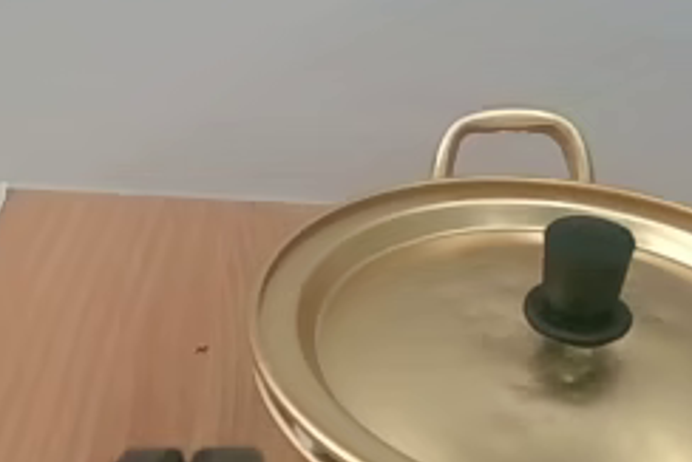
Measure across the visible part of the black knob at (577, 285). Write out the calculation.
Actual size: about 3.3 cm
Opposite edges: (575, 344), (581, 216)
Size in the image = sqrt((581 - 575)^2 + (344 - 216)^2) = 128 px
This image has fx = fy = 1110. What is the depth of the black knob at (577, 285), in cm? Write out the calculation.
Distance from the camera = focal length * actual size / size in the image = 1110 * 3.3 / 128 = 28.6 cm
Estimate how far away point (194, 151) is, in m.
0.50
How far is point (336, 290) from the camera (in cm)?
31.7
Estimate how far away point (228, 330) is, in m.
0.42
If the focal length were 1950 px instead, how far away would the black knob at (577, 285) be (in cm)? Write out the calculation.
Distance from the camera = focal length * actual size / size in the image = 1950 * 3.3 / 128 = 50.3 cm
